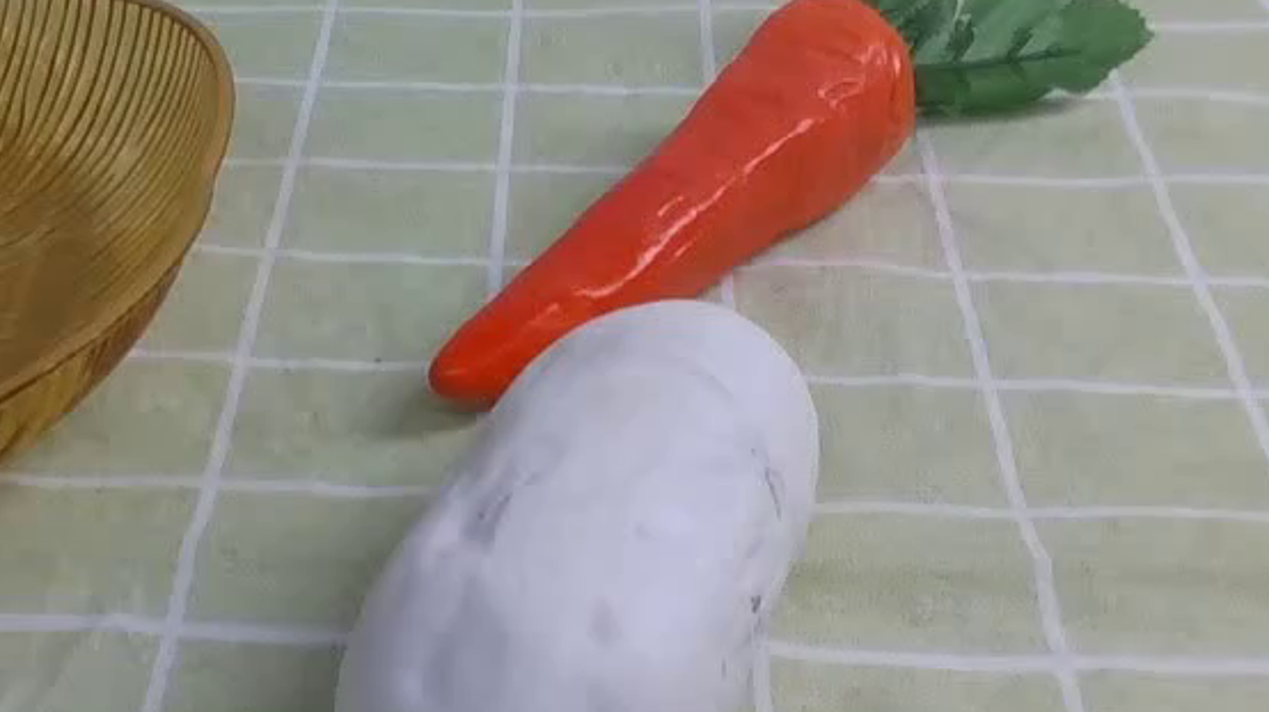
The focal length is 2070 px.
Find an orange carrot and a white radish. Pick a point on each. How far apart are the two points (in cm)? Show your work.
Orange carrot: at (784, 136), depth ≈ 42.6 cm
White radish: at (571, 600), depth ≈ 27.6 cm
Gap in the image plane ≈ 9.6 cm
Depth gap = 42.6 − 27.6 = 15.0 cm
Total distance = √(gap in the image plane² + depth gap²) = √(9.6² + 15.0²) = 17.8 cm
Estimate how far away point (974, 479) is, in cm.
37.7
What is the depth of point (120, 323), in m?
0.358
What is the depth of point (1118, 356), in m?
0.409
